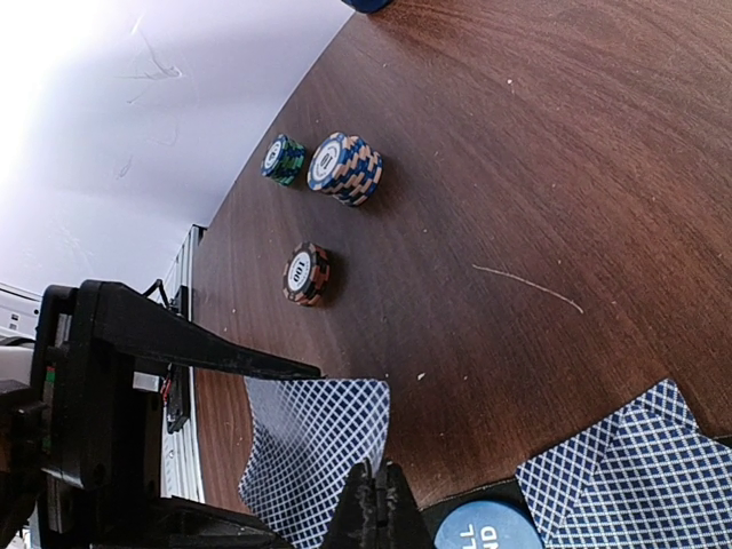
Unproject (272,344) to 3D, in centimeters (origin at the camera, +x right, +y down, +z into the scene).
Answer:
(-7.3, 5.4, 27.7)

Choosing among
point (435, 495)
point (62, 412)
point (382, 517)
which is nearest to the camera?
point (382, 517)

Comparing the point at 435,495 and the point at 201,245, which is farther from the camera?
the point at 201,245

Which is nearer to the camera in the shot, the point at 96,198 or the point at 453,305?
the point at 453,305

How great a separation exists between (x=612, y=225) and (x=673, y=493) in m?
0.093

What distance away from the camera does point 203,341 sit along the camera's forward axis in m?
0.116

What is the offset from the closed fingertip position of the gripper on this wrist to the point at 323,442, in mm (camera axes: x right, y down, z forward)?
(-16, -3, 18)

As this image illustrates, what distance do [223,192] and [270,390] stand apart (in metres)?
0.485

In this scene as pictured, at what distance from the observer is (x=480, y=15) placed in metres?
0.205

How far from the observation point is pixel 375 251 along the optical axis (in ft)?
0.715

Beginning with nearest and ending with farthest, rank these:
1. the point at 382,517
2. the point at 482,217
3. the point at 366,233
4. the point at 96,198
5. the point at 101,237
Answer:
the point at 382,517, the point at 482,217, the point at 366,233, the point at 96,198, the point at 101,237

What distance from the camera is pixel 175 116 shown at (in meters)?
0.443

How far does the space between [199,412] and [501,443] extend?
1.105 ft

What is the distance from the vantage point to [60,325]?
10.5 cm

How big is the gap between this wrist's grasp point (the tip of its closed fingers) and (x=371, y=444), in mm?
10

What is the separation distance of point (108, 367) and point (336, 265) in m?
0.154

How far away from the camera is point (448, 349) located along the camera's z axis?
0.163 meters

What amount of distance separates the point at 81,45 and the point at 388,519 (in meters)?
0.549

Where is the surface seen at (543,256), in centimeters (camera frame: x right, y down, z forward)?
(6.7, -0.6, 14.1)

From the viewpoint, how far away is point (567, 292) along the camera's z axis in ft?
0.425

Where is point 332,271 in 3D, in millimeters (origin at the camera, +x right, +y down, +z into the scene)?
(-25, 0, 244)

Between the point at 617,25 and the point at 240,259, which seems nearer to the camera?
the point at 617,25

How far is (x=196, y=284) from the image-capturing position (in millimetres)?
474

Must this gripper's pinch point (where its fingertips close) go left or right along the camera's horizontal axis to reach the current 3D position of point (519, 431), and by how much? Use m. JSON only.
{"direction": "right", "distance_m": 0.053}

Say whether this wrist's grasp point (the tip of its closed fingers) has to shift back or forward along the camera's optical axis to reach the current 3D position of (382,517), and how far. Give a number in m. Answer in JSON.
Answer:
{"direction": "back", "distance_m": 0.024}

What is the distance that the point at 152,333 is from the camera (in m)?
0.110

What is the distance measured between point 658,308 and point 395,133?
0.607ft
